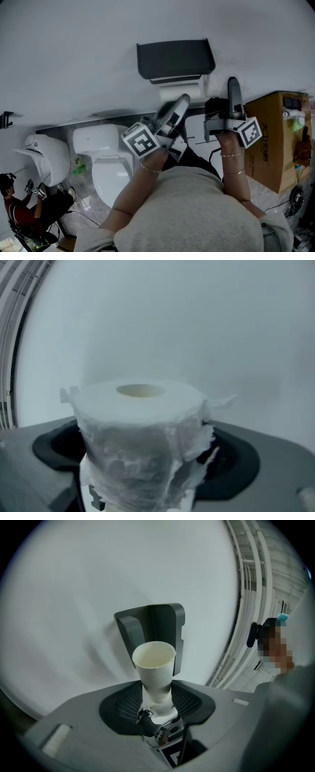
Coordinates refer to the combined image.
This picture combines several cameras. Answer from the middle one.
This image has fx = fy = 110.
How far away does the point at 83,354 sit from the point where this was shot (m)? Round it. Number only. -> 0.25
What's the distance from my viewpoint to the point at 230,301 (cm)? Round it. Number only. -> 16
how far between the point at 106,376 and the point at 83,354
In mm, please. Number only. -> 106
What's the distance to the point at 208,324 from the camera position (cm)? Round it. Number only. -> 17
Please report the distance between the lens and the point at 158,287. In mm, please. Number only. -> 184
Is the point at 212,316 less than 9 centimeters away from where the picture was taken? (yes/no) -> No
